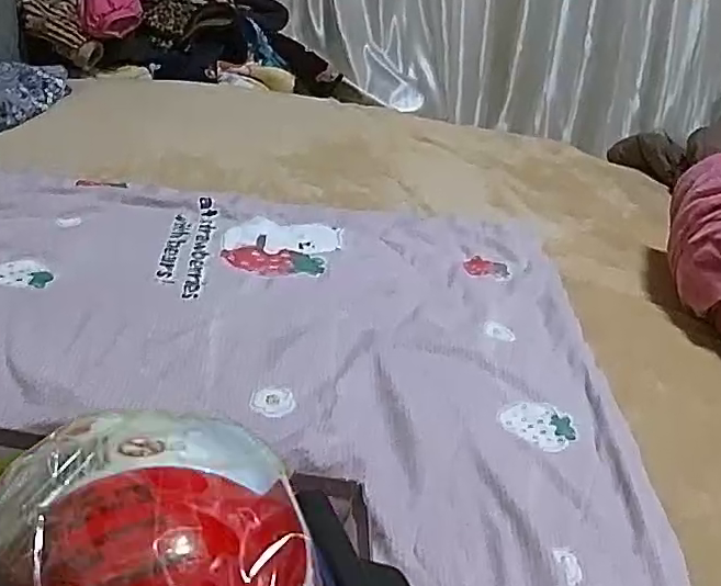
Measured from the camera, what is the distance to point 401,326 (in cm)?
68.0

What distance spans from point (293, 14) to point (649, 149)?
4.528 feet

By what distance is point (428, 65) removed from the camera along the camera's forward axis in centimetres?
246.9

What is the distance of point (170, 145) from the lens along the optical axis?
43.72 inches

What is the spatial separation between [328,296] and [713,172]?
0.589 meters

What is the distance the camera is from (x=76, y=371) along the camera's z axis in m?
0.517

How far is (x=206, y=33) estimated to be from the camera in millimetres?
1763

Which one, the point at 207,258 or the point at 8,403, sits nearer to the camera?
the point at 8,403

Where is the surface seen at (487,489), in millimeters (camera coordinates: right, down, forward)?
(104, 147, 504)

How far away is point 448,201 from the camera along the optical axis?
1.077m

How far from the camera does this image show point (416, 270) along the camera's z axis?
806 millimetres

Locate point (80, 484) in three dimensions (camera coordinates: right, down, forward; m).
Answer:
(-0.035, 0.025, 0.078)

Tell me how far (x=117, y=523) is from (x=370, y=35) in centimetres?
249.6

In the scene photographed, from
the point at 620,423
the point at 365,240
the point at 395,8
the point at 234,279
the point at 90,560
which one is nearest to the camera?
the point at 90,560

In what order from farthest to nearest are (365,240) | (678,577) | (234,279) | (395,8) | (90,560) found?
(395,8)
(365,240)
(234,279)
(678,577)
(90,560)

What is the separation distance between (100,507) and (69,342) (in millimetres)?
524

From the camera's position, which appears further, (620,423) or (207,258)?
(207,258)

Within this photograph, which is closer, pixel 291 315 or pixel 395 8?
pixel 291 315

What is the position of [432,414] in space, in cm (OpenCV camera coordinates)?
(6.3, 9.9, 56.2)

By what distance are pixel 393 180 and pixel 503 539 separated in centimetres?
75.2

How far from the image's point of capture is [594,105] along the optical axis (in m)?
2.690

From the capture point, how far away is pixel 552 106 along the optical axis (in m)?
2.657

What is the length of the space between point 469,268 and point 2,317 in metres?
0.543
